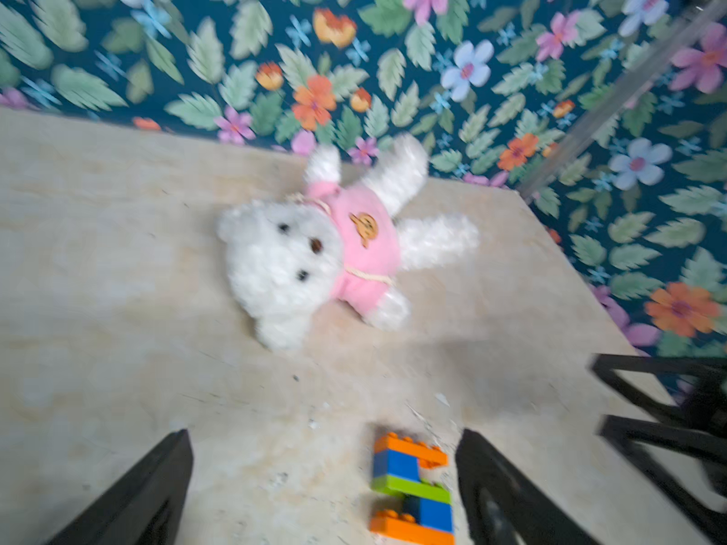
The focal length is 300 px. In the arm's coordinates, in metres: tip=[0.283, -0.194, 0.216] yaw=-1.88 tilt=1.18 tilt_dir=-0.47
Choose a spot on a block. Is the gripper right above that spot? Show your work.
Block: pixel (412, 488)
Where the gripper would land: (240, 503)
Error right in the image: about 0.144 m
Error up in the image: about 0.010 m
Image right, in the arm's axes = (cos(yaw), sin(yaw)) = (cos(-1.88), sin(-1.88)) = (-0.304, -0.953)
Image up, in the arm's axes = (-sin(yaw), cos(yaw)) = (0.953, -0.304)
Move = error right * image right + error up * image up = 0.144 * (-0.304, -0.953) + 0.010 * (0.953, -0.304) = (-0.034, -0.140) m
New position = tip + move = (0.283, -0.194) + (-0.034, -0.140) = (0.249, -0.334) m
Distance to move = sqrt((-0.034)^2 + (-0.140)^2) = 0.144 m
Lined up (within 0.02 m)? 0.144 >= 0.02, so no
